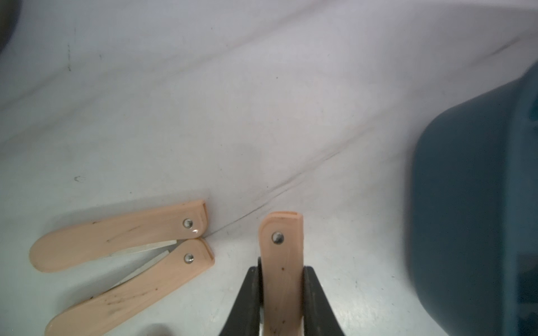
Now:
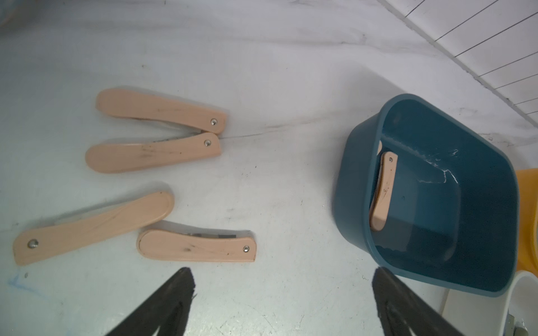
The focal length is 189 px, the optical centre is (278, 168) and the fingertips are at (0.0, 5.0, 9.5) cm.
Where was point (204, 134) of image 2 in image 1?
[181, 245]
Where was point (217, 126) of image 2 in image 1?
[196, 226]
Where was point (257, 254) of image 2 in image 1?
out of view
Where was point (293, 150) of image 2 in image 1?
[323, 207]
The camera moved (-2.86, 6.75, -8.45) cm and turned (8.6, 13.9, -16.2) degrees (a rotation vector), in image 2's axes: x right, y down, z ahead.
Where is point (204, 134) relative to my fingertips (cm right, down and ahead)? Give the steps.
Match in image 1: (181, 245)
Lens distortion: small
With the camera's turn undone = (181, 245) rotated by (-8.6, -13.9, 16.2) degrees = (73, 253)
Parallax in x = 73 - 204 = -131 px
Pixels from centre = 73 - 278 = -205 px
Depth = (focal length * move right - pixels from centre * move ahead) / parallax = (189 * (-2.86) - (-205) * (-8.45)) / (-131) = (-540.54 - 1732.25) / (-131) = -2272.79 / (-131) = 17.3 cm
Right of the camera = (x - centre x) * depth / focal length = (204 - 278) * 17.3 / 189 = -6.8 cm
Down from the camera = (y - centre y) * depth / focal length = (134 - 168) * 17.3 / 189 = -3.1 cm
From the fingertips = (right, down, depth) - fingertips = (-6.8, -3.1, 17.3) - (0.0, 5.0, 9.5) = (-6.8, -8.1, 7.8) cm
Between the fingers? no
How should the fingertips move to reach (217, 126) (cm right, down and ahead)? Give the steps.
Match in image 1: (196, 226)
Lens distortion: small
With the camera's turn undone = (196, 226) rotated by (-8.6, -13.9, 16.2) degrees = (106, 232)
Parallax in x = 106 - 217 = -111 px
Pixels from centre = 106 - 278 = -172 px
Depth = (focal length * move right - pixels from centre * move ahead) / parallax = (189 * (-2.86) - (-172) * (-8.45)) / (-111) = (-540.54 - 1453.4) / (-111) = -1993.94 / (-111) = 18.0 cm
Right of the camera: about -5.7 cm
Down from the camera: about -3.7 cm
From the fingertips = (right, down, depth) - fingertips = (-5.7, -3.7, 18.0) - (0.0, 5.0, 9.5) = (-5.7, -8.7, 8.5) cm
Between the fingers? no
